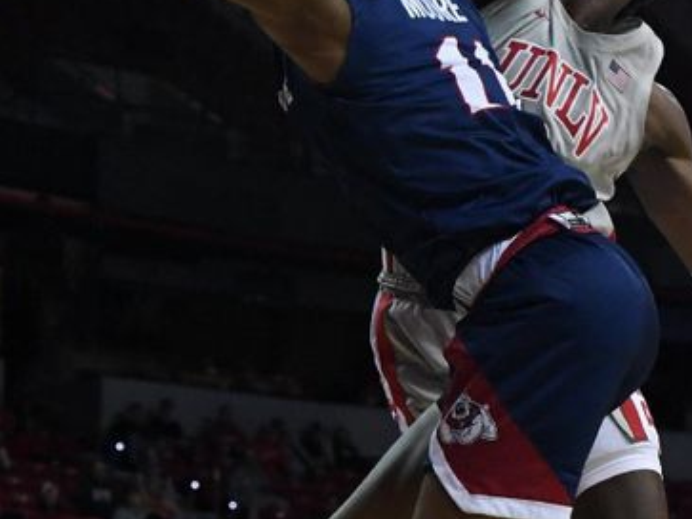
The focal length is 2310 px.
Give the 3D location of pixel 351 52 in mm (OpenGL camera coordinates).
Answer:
(10, 351, -3924)

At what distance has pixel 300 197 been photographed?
24745mm

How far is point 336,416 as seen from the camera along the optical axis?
998 inches

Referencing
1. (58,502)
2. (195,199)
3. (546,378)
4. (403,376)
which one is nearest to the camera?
(546,378)

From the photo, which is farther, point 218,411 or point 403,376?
point 218,411

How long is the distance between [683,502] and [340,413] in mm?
3867

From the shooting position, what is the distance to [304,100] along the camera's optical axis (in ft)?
13.2

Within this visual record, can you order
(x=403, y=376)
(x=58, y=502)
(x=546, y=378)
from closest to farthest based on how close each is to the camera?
(x=546, y=378) < (x=403, y=376) < (x=58, y=502)

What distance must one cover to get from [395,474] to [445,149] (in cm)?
58

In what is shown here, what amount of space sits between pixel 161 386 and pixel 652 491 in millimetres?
19999

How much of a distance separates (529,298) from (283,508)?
18.4 meters

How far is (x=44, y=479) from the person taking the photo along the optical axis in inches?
811

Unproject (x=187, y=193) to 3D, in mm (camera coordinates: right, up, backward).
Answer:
(-1642, 683, -24066)

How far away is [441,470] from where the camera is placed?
3.81m

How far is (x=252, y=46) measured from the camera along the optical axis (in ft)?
85.2

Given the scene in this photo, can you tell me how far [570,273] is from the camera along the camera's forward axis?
12.7 feet

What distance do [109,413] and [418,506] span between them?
20089mm

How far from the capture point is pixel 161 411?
23.4m

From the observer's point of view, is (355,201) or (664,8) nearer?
(355,201)

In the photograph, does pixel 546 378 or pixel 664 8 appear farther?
pixel 664 8

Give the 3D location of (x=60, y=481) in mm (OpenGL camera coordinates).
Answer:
(-2565, -1992, -20841)

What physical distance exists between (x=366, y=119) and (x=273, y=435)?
20.1 metres

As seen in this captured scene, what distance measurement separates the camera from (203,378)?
2527 centimetres
